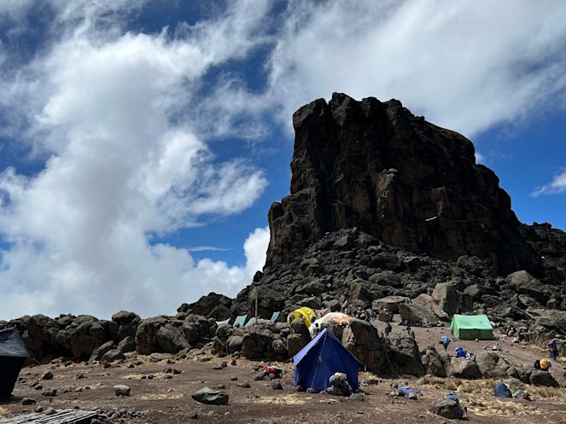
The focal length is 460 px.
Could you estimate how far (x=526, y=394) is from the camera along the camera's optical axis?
1917 cm

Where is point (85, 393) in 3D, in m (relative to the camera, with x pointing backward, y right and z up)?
(-18.09, -7.88, -7.29)

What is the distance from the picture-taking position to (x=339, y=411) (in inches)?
569

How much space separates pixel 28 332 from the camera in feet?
125

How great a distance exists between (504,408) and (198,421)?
11027mm

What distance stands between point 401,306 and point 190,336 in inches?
919

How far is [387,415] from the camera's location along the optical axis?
564 inches

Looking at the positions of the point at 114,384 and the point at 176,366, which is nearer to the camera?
the point at 114,384

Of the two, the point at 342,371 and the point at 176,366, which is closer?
the point at 342,371

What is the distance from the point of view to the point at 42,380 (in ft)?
81.1

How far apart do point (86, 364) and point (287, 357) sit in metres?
14.8

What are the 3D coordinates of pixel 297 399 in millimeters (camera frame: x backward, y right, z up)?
(-16623, 521, -6812)

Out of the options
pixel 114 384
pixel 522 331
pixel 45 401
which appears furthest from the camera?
pixel 522 331

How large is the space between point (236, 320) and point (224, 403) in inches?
1643

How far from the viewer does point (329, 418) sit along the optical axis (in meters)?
13.4

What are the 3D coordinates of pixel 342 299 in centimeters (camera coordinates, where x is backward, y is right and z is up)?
(-5873, 755, -1112)

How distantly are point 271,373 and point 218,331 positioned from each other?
39.5ft

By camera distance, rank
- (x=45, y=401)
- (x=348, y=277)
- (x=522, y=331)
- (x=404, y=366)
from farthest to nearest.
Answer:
(x=348, y=277)
(x=522, y=331)
(x=404, y=366)
(x=45, y=401)

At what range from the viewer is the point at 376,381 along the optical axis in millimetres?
21376

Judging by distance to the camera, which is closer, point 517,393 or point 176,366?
point 517,393

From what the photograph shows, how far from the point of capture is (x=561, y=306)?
6656cm

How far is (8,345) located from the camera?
18133 millimetres

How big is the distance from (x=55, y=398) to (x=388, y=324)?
106 ft
